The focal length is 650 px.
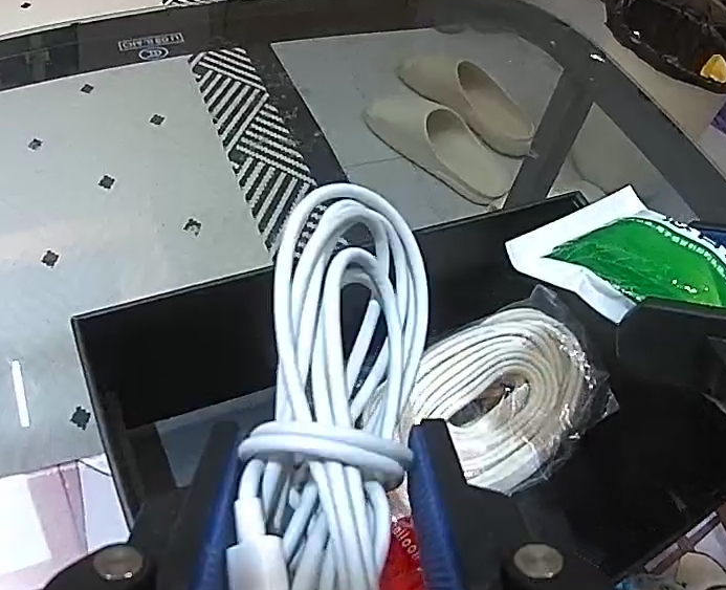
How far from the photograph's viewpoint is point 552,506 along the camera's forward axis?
0.693 feet

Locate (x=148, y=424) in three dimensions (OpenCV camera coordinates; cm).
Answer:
(-7.5, 4.6, 21.3)

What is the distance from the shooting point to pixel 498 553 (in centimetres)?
8.4

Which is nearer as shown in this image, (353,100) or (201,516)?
(201,516)

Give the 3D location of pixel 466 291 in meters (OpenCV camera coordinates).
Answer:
(0.038, -0.001, 0.232)

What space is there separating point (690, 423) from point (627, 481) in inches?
1.32

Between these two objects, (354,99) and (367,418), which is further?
(354,99)

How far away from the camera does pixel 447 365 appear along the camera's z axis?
220 mm

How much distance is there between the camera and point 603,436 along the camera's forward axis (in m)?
0.222

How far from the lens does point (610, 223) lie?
0.157 meters

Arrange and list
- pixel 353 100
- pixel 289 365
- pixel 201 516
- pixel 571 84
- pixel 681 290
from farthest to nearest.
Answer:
pixel 353 100 > pixel 571 84 > pixel 681 290 > pixel 289 365 > pixel 201 516

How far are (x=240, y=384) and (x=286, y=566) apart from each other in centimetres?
13.1

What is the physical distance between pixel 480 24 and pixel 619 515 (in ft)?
1.360

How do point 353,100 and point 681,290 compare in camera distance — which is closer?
point 681,290

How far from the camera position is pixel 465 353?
0.222 meters

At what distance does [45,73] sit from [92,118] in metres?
0.615

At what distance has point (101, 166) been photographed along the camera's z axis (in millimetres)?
861

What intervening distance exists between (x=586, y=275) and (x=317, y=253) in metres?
0.060

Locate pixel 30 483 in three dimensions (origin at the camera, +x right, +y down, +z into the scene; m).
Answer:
(-0.113, 0.066, 0.194)

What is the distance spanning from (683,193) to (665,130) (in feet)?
0.165

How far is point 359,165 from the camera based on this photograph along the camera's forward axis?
958 millimetres

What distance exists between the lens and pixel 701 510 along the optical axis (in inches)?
6.22

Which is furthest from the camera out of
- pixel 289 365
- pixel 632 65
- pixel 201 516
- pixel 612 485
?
pixel 632 65
